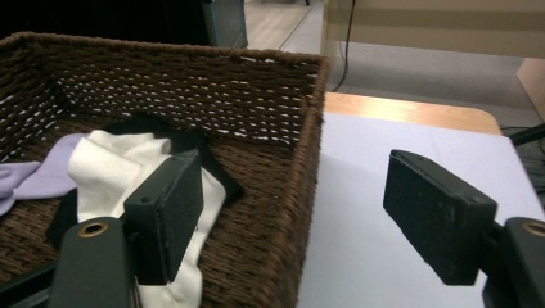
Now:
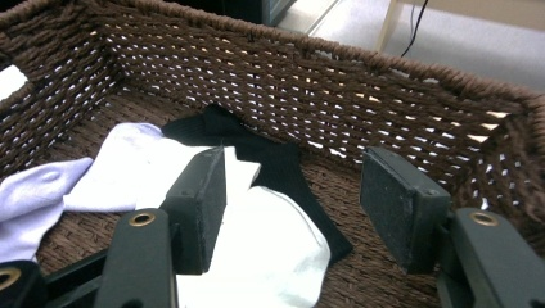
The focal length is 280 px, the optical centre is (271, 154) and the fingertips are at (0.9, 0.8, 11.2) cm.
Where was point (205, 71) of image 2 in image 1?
[131, 86]
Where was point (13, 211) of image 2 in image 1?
out of view
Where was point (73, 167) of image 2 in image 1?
[23, 167]
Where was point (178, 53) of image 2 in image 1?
[108, 75]
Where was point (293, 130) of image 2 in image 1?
[205, 123]
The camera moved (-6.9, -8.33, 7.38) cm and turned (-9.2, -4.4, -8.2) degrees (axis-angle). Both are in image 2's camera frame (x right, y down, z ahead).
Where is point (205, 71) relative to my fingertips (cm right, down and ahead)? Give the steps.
Same point in image 1: (131, 86)
Lens distortion: small
Without the rotation = (131, 86) rotated by (9.2, 4.4, 8.2) degrees = (164, 21)
Shift in y = 21 - 71 = -50 px
Pixels from centre = 21 - 154 = -133 px
Depth = (focal length · move down - pixels from centre · move ahead) / shift = (280 · (-8.33) - (-133) · 7.38) / (-50) = (-2332.4 - (-981.54)) / (-50) = -1350.86 / (-50) = 27.0 cm
Right of the camera = (x - centre x) · depth / focal length = (205 - 271) · 27.0 / 280 = -6.4 cm
Down from the camera = (y - centre y) · depth / focal length = (71 - 154) · 27.0 / 280 = -8.0 cm
Offset = (right, down, depth) - fingertips = (-6.4, -8.0, 27.0) - (0.9, 0.8, 11.2) = (-7.3, -8.8, 15.8) cm
Would closing now pinch that exact spot? no
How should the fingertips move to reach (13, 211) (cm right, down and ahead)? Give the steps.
Same point in image 1: out of view, so can't triangulate
Depth ≈ 21.5 cm
Right of the camera ≈ -20.0 cm
Down from the camera ≈ 4.4 cm
Offset = (right, down, depth) - fingertips = (-20.0, 4.4, 21.5) - (0.9, 0.8, 11.2) = (-20.9, 3.6, 10.3) cm
Would closing now pinch that exact spot? no
